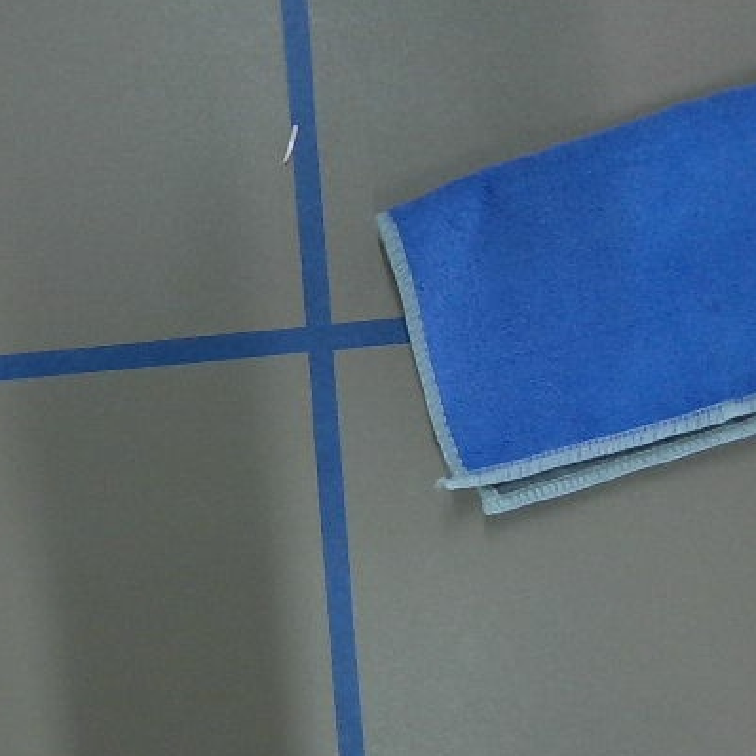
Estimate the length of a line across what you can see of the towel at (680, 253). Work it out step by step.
True size: about 12.1 cm
Edges: (638, 119), (739, 438)
Size in the image = sqrt((739 - 638)^2 + (438 - 119)^2) = 335 px
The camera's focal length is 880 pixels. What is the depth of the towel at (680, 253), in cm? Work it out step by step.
Distance = focal length * true size / size in the image = 880 * 12.1 / 335 = 31.8 cm
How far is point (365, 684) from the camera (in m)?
0.34
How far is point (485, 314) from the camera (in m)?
0.33
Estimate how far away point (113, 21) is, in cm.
34.4
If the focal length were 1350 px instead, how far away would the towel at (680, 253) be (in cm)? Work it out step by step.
Distance = focal length * true size / size in the image = 1350 * 12.1 / 335 = 48.8 cm
